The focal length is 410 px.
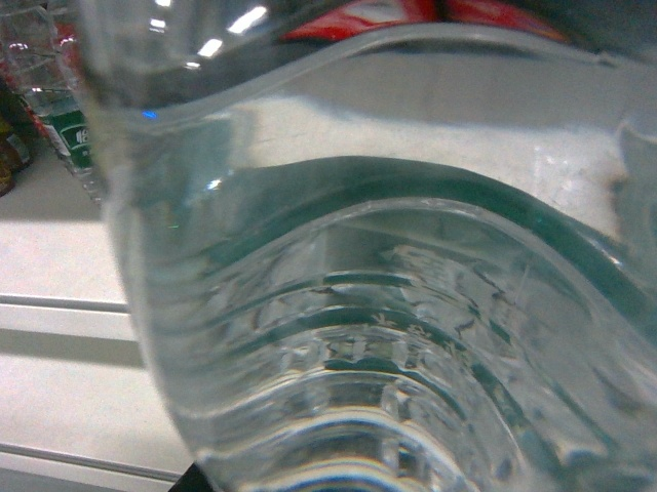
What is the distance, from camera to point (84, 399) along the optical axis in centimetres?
56.0

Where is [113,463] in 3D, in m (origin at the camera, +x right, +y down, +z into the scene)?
(-0.274, 0.259, 0.500)

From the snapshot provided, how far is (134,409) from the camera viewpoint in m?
0.540

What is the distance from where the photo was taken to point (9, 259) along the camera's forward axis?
15.76 inches

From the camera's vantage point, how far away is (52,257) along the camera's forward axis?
0.393 m

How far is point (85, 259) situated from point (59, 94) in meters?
0.148

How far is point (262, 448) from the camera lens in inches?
3.48

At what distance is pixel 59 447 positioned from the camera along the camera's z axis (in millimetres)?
518

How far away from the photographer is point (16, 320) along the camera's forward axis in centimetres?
35.9

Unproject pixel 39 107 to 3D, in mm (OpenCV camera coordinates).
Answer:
(-261, -129, 357)

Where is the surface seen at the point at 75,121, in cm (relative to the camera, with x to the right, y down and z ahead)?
(-23.6, -12.0, 36.8)

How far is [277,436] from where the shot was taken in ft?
0.312

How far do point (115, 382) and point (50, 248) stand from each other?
25.2 cm

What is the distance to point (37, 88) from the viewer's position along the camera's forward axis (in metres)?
0.350
